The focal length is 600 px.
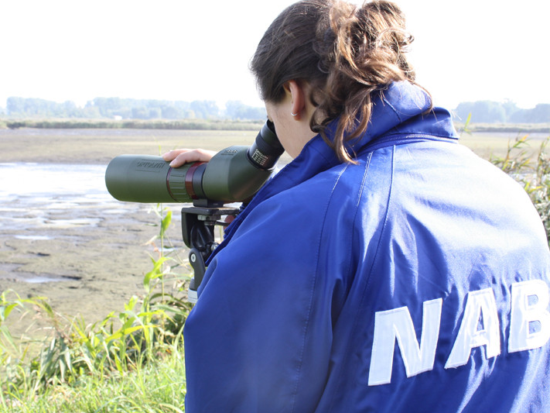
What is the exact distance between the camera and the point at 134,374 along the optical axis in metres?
2.84

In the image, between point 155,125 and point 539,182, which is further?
point 155,125

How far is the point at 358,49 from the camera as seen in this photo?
3.68ft

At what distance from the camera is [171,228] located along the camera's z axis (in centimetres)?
808

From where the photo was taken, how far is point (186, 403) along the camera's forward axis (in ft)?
3.44

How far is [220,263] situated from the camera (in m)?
0.96

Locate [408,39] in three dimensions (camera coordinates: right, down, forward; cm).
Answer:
(28, -35, 126)

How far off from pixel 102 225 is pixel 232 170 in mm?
6635

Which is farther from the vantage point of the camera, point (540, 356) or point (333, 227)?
point (540, 356)

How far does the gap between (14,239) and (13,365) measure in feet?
14.1

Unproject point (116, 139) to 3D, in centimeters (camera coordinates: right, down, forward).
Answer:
(-742, -315, 2757)

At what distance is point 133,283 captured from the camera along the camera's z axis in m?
5.69

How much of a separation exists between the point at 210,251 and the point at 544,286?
1136 mm

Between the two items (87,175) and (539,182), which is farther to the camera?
(87,175)

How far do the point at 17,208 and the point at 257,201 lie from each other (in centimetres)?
884

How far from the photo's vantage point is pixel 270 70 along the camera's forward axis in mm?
1176

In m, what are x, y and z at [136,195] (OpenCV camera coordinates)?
(-0.49, -0.04, 2.08)

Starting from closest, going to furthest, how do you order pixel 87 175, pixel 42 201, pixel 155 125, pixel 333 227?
pixel 333 227
pixel 42 201
pixel 87 175
pixel 155 125

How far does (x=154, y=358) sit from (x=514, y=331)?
2.80m

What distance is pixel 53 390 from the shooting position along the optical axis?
2977mm

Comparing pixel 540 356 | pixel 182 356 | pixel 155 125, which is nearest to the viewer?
pixel 540 356

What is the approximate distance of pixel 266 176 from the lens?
1.91 m

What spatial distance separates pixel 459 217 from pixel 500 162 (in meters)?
4.70
